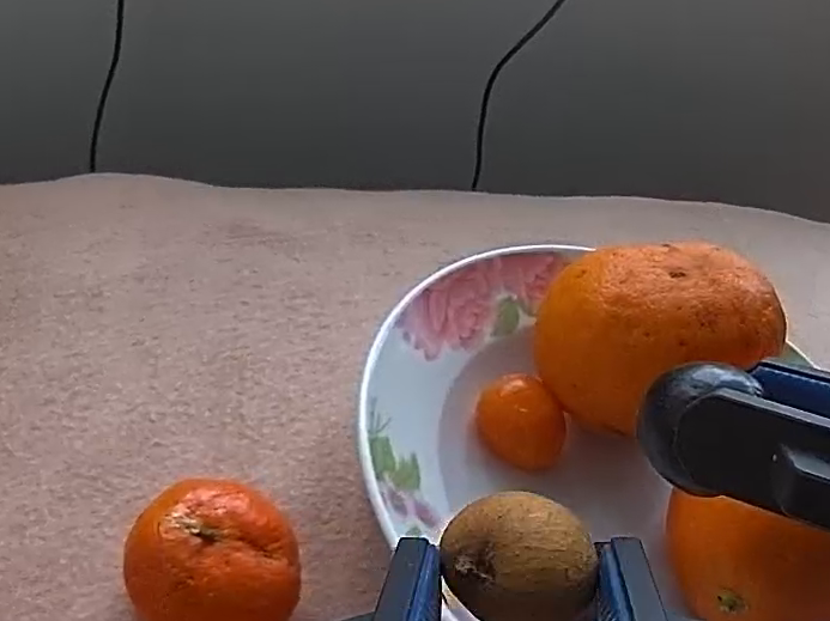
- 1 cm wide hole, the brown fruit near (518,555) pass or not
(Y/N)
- N
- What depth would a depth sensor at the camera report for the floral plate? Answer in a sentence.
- The image puts the floral plate at a depth of 22.4 cm.
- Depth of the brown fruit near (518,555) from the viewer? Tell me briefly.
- The depth of the brown fruit near (518,555) is 11.5 cm.
